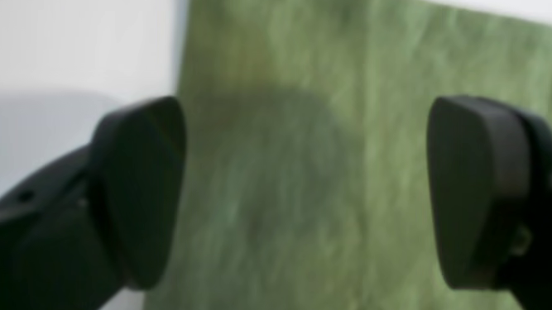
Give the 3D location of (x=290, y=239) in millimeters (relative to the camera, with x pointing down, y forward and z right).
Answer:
(24, 127, 5)

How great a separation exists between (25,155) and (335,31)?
9.5 centimetres

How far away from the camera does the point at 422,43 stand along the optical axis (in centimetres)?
14.1

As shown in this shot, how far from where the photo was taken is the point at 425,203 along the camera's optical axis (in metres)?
0.132

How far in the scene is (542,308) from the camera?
0.075 meters

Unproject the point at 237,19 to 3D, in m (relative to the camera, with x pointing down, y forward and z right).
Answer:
(-0.041, 0.137, -0.011)

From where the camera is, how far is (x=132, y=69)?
13.5 cm

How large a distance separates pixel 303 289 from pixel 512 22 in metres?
0.111

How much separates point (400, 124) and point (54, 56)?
0.103 meters

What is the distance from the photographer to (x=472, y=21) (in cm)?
14.3

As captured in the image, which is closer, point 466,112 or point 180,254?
point 466,112

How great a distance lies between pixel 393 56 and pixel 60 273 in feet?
0.357

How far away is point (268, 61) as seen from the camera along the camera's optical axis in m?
0.136

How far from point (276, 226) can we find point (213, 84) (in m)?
0.045

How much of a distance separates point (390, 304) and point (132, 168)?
0.269 ft

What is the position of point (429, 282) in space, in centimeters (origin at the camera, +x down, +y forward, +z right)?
(3.7, 12.8, 4.5)

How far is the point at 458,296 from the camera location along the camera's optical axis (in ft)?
0.420

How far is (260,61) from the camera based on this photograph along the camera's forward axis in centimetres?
13.6

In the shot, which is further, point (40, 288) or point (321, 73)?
point (321, 73)

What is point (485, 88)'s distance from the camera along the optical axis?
0.459 ft

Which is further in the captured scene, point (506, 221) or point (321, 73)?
point (321, 73)
